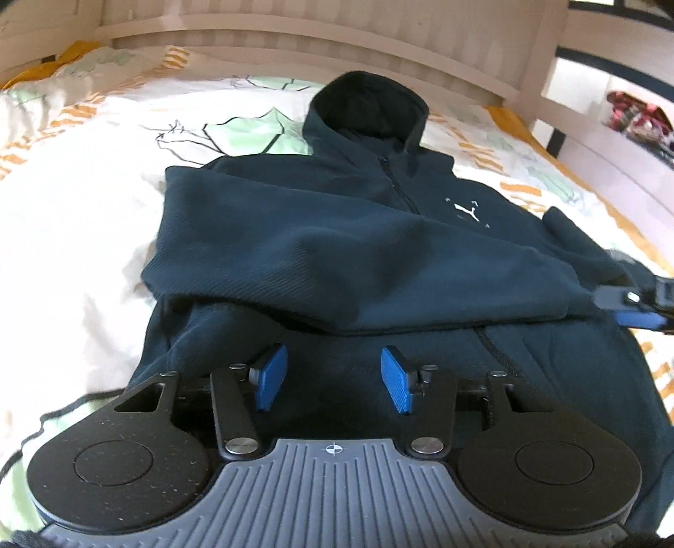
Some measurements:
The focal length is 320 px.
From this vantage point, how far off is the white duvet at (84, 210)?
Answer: Somewhere near 0.202 m.
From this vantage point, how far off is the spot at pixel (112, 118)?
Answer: Somewhere near 0.401 m.
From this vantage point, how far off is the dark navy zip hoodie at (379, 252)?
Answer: Somewhere near 0.201 m.
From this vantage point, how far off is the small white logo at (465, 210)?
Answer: Somewhere near 0.330 m.
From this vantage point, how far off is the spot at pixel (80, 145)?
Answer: Somewhere near 0.271 m.
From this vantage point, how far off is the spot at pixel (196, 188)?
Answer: Somewhere near 0.224 m.
